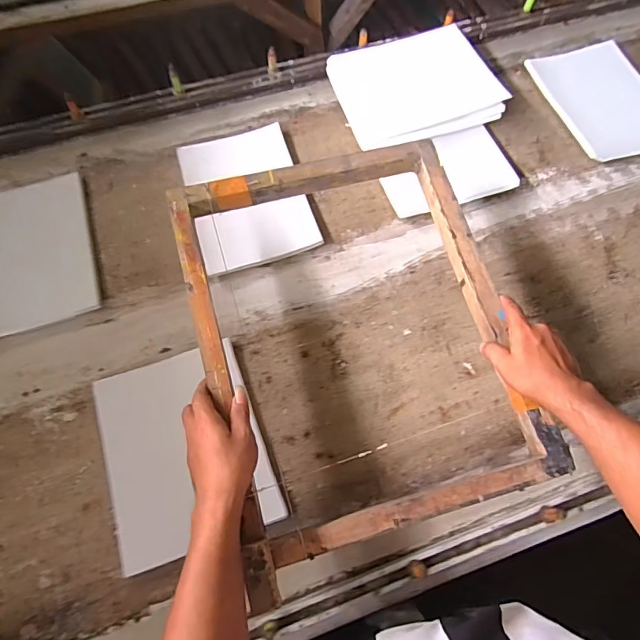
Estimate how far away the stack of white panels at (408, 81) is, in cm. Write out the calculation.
Endpoints: (340, 107), (491, 69)
Physical span ~ 29.7 cm
Span in the image = sqrt((491 - 340)**2 + (107 - 69)**2) = 156 px
Focal length ~ 470 px
Depth = focal length * physical span / span in the image = 470 * 29.7 / 156 = 89.5 cm
